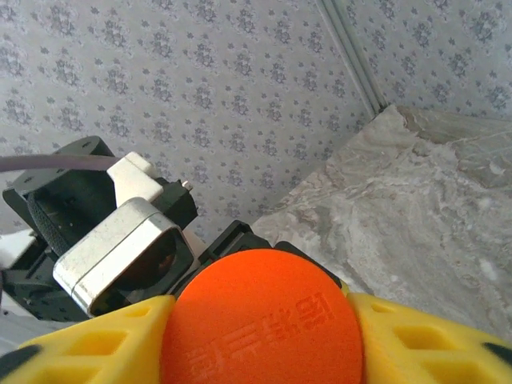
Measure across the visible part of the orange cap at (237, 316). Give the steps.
True size ≈ 4.6 cm
Opposite edges: (170, 316), (354, 316)
Size in the image = 354 − 170 = 184 px
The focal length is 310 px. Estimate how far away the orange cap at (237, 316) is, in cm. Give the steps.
Distance = focal length × true size / size in the image = 310 × 4.6 / 184 = 7.8 cm
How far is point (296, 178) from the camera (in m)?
0.838
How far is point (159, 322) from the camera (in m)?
0.079
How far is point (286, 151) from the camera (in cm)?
80.0
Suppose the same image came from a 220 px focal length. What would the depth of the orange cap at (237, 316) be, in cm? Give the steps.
Distance = focal length × true size / size in the image = 220 × 4.6 / 184 = 5.5 cm
